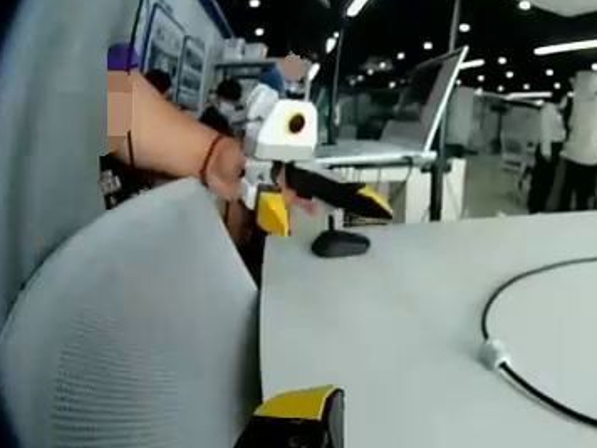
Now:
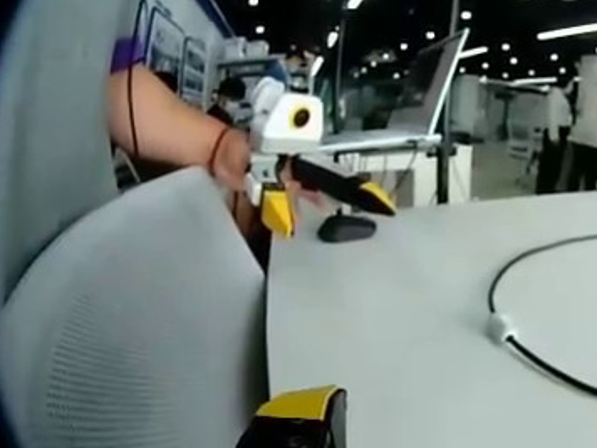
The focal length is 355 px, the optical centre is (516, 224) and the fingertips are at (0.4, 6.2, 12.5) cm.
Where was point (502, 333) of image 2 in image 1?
[495, 359]
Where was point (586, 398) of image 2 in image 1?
[578, 425]
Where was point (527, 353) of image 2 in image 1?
[520, 380]
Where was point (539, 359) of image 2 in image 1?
[531, 387]
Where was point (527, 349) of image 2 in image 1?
[520, 377]
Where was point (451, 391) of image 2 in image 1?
[444, 416]
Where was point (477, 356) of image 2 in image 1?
[469, 381]
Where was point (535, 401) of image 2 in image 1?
[527, 426]
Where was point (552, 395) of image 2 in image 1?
[544, 421]
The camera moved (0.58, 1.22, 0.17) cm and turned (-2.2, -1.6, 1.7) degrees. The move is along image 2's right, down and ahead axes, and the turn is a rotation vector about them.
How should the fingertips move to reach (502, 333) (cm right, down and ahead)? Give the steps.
Same point in image 1: (495, 359)
Lens distortion: too large to triangulate
Depth by eye ~ 30.6 cm
Right of the camera ~ -1.2 cm
Down from the camera ~ 9.7 cm
From the fingertips = (right, down, depth) - fingertips = (-1.2, 9.7, 30.6) - (0.4, 6.2, 12.5) = (-1.6, 3.5, 18.1) cm
Between the fingers? no
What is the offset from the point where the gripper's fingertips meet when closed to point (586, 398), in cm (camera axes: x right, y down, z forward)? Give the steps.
Same point in image 1: (578, 425)
Lens distortion: too large to triangulate
Depth by eye ~ 24.5 cm
Right of the camera ~ 5.4 cm
Down from the camera ~ 13.3 cm
From the fingertips = (right, down, depth) - fingertips = (5.4, 13.3, 24.5) - (0.4, 6.2, 12.5) = (5.0, 7.1, 12.0) cm
Between the fingers? no
